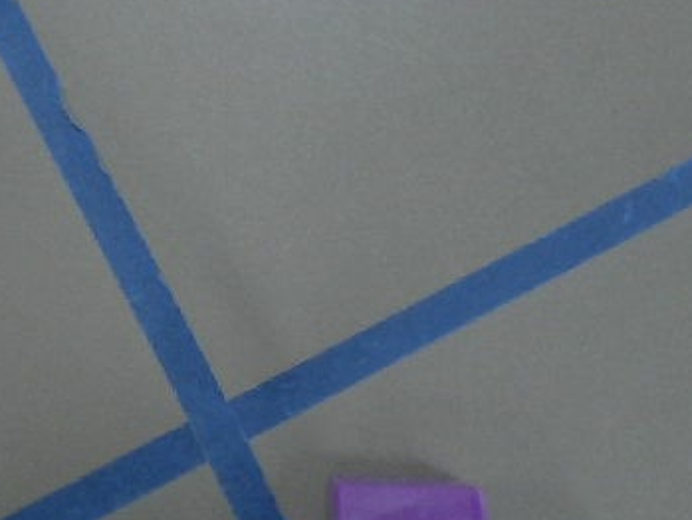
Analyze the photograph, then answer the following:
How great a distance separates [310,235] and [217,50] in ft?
0.17

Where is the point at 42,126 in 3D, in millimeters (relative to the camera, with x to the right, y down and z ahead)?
(-74, -32, 219)

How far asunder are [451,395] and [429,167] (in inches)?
2.16

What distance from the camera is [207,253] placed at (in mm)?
218

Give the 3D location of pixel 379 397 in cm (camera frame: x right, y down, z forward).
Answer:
(0.8, 3.2, 21.7)

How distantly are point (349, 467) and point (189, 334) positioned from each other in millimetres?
48

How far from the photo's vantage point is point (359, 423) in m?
0.22

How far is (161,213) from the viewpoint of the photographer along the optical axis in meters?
0.22

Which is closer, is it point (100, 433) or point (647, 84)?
point (100, 433)

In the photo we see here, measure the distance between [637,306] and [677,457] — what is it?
0.117 ft

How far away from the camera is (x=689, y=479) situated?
221mm

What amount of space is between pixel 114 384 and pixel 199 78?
0.251 feet

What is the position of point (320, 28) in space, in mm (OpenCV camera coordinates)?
(-6, -58, 228)

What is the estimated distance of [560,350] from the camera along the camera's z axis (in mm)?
223

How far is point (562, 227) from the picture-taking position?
0.23m

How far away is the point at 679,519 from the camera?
22.0 cm

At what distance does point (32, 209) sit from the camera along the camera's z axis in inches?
8.48

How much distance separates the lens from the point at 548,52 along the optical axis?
0.23 metres

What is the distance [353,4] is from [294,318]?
3.14 inches
